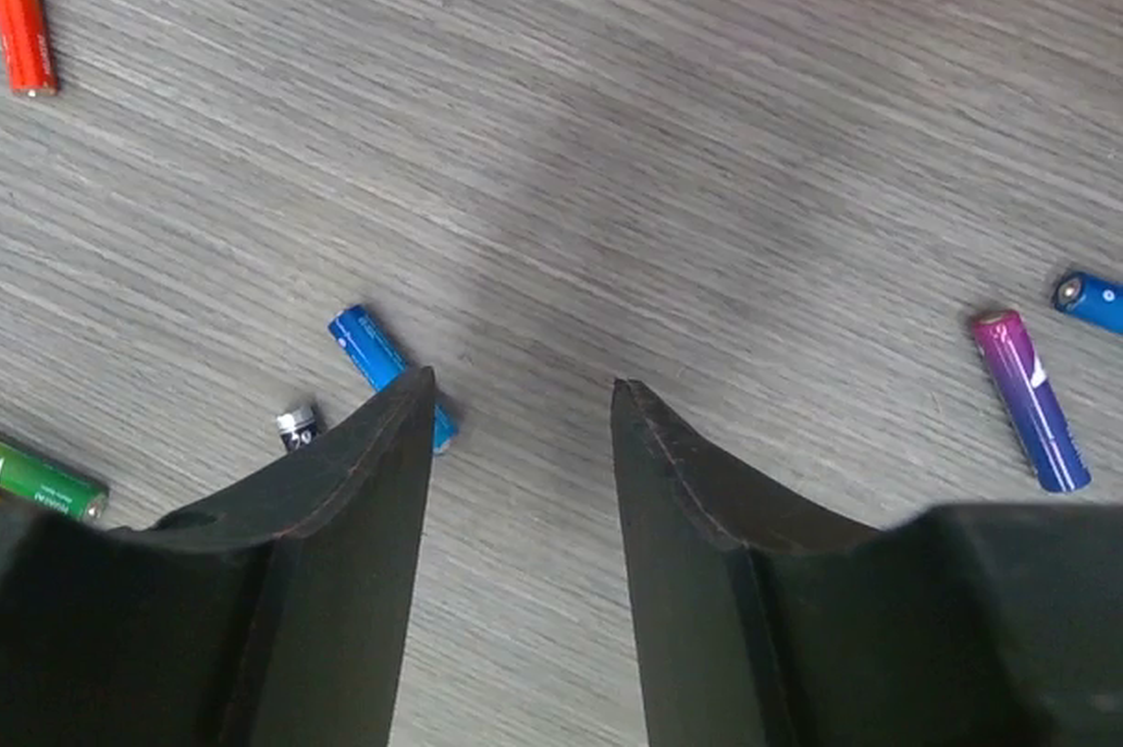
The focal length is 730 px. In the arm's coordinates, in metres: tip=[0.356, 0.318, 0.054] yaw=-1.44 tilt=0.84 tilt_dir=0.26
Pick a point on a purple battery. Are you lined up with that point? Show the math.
Purple battery: at (1005, 344)
Spot straight below the gripper: (542, 368)
Error right in the image ≈ 0.105 m
Error up in the image ≈ 0.008 m
Image right, in the arm's axes = (cos(yaw), sin(yaw)) = (cos(-1.44), sin(-1.44)) = (0.130, -0.991)
Image up, in the arm's axes = (-sin(yaw), cos(yaw)) = (0.991, 0.130)
Move = error right * image right + error up * image up = 0.105 * (0.130, -0.991) + 0.008 * (0.991, 0.130) = (0.022, -0.103) m
Target = tip + move = (0.356, 0.318) + (0.022, -0.103) = (0.378, 0.215) m
Length of the move = sqrt(0.022^2 + (-0.103)^2) = 0.105 m
Lined up (within 0.02 m)? 0.105 >= 0.02, so no
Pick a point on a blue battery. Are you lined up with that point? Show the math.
Blue battery: at (356, 331)
Spot straight below the gripper: (542, 368)
Error right in the image ≈ -0.045 m
Error up in the image ≈ 0.009 m
Image right, in the arm's axes = (cos(yaw), sin(yaw)) = (cos(-1.44), sin(-1.44)) = (0.130, -0.991)
Image up, in the arm's axes = (-sin(yaw), cos(yaw)) = (0.991, 0.130)
Move = error right * image right + error up * image up = -0.045 * (0.130, -0.991) + 0.009 * (0.991, 0.130) = (0.003, 0.046) m
Target = tip + move = (0.356, 0.318) + (0.003, 0.046) = (0.359, 0.364) m
Length of the move = sqrt(0.003^2 + 0.046^2) = 0.046 m
Lined up (within 0.02 m)? 0.046 >= 0.02, so no
